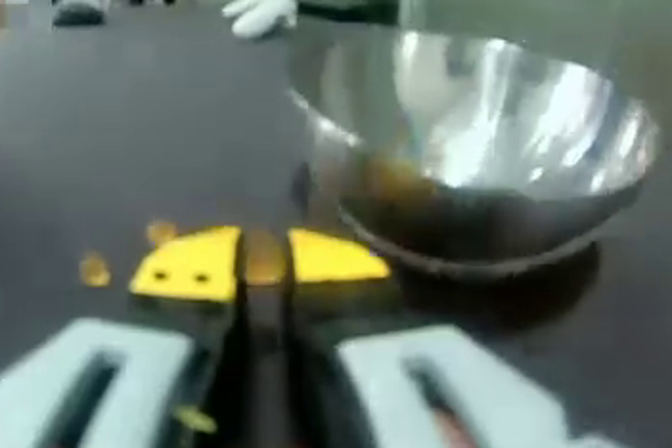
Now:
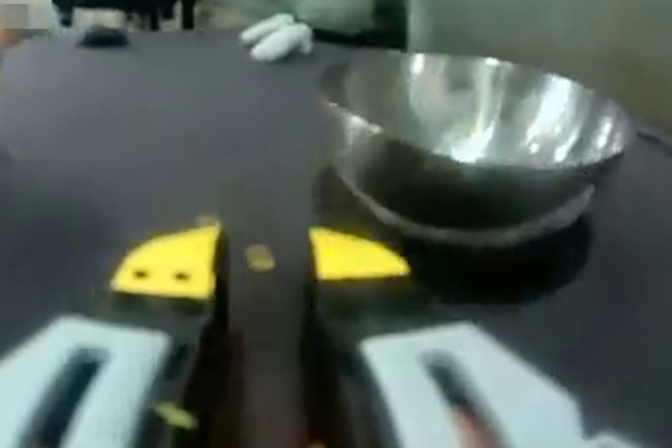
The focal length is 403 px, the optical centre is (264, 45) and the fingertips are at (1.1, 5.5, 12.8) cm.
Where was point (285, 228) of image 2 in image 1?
[264, 229]
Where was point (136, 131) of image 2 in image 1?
[105, 122]
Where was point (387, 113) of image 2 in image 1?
[370, 104]
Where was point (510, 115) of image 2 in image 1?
[516, 106]
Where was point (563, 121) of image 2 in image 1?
[578, 118]
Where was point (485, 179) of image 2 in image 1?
[487, 208]
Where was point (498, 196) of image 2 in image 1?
[504, 227]
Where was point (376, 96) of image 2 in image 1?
[359, 80]
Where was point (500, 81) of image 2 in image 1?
[506, 66]
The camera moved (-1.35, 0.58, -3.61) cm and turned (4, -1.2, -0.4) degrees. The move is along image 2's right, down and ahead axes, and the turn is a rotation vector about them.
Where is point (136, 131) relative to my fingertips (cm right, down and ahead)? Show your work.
Same point in image 1: (105, 122)
Lens distortion: too large to triangulate
Estimated depth: about 36.0 cm
Right of the camera: about -12.0 cm
Down from the camera: about 8.1 cm
From the fingertips = (right, down, depth) - fingertips = (-12.0, 8.1, 36.0) - (1.1, 5.5, 12.8) = (-13.1, 2.6, 23.2) cm
Is that point where the fingertips would close? no
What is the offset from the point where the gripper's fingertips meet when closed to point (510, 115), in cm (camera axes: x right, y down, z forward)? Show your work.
Same point in image 1: (516, 106)
Lens distortion: too large to triangulate
Estimated depth: about 26.0 cm
Right of the camera: about 18.5 cm
Down from the camera: about 5.3 cm
From the fingertips = (right, down, depth) - fingertips = (18.5, 5.3, 26.0) - (1.1, 5.5, 12.8) = (17.4, -0.2, 13.2) cm
Is that point where the fingertips would close? no
